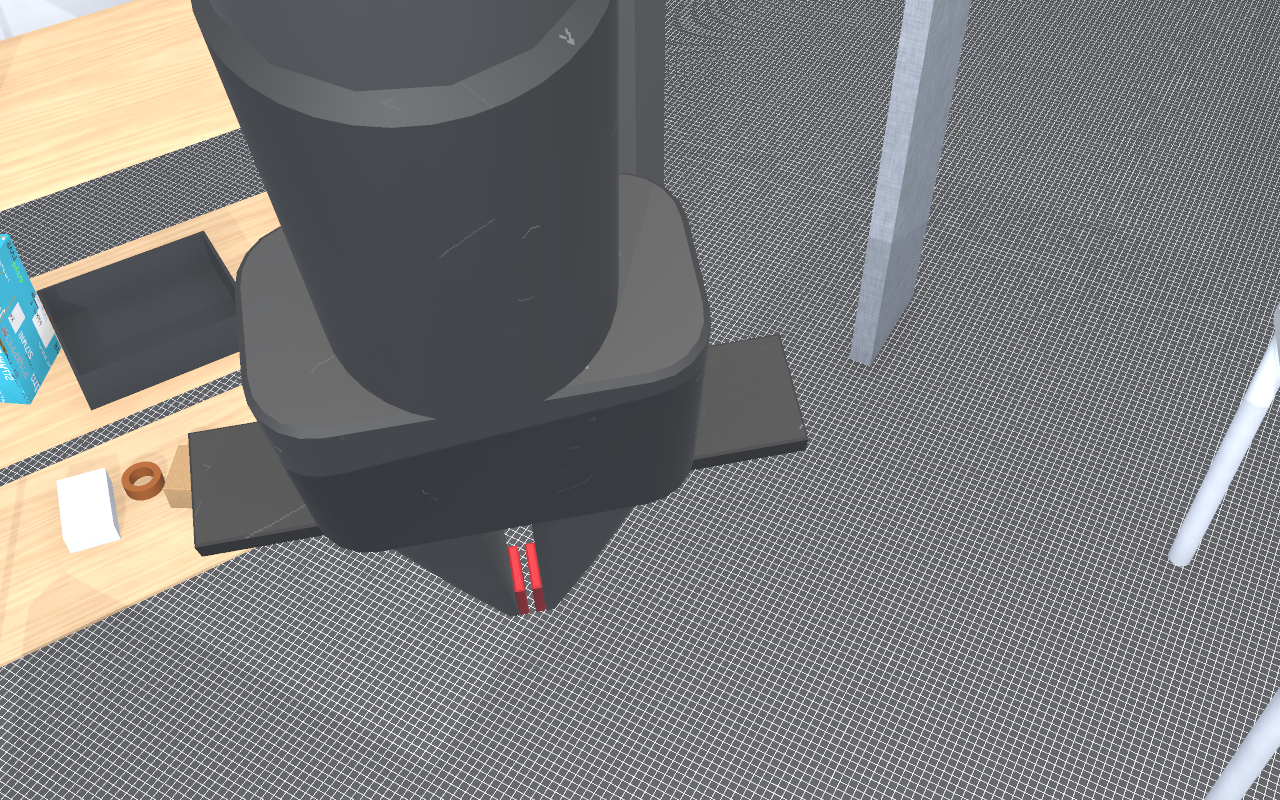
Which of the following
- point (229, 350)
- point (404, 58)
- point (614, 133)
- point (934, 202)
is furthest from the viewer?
point (934, 202)

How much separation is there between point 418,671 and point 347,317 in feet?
4.893

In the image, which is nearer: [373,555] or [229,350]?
[229,350]

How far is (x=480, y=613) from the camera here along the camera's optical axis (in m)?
1.666

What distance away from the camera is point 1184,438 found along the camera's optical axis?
185.0 cm

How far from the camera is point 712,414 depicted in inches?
10.17

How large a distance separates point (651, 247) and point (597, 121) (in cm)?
6.0

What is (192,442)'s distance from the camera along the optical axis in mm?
254

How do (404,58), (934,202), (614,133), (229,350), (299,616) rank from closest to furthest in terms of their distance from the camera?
(404,58) < (614,133) < (229,350) < (299,616) < (934,202)

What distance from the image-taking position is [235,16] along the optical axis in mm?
131

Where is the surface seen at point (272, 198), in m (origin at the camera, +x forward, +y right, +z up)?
(0.162, -0.044, 0.024)

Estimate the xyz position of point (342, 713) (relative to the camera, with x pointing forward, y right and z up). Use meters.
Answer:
(1.574, -0.348, -0.366)

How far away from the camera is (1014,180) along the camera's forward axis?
2228 millimetres

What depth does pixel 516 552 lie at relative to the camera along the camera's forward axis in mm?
327

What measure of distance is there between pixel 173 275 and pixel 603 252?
154.8 centimetres

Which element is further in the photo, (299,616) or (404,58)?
(299,616)

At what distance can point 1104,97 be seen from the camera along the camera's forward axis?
2.382 meters

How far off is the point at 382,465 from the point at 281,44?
9.4 centimetres

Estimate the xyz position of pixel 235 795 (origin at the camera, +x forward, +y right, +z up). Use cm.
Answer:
(150.6, -45.2, -44.2)

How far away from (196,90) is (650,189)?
4.140 ft

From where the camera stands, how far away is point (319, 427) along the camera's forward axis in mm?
198

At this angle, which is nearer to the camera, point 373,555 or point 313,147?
point 313,147
